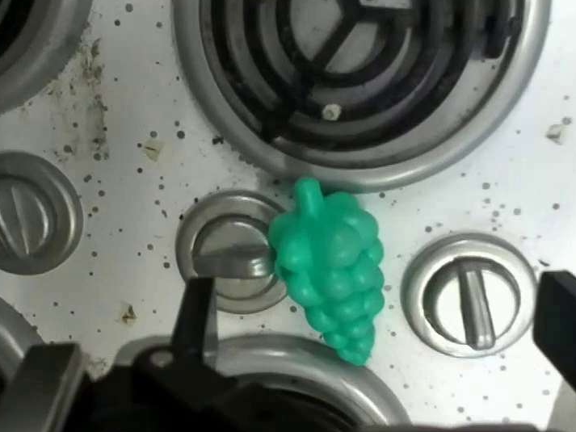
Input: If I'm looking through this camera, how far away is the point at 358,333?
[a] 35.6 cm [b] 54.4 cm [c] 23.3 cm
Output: c
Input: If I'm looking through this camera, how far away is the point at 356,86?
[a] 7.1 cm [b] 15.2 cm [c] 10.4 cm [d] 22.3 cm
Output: d
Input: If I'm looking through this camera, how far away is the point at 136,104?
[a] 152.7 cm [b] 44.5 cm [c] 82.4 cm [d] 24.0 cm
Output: d
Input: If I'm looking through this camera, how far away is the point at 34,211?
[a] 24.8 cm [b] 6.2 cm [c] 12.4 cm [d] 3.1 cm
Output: a
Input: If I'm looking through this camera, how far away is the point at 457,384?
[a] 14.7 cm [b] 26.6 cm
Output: b
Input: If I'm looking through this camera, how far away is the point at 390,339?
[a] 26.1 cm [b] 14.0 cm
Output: a
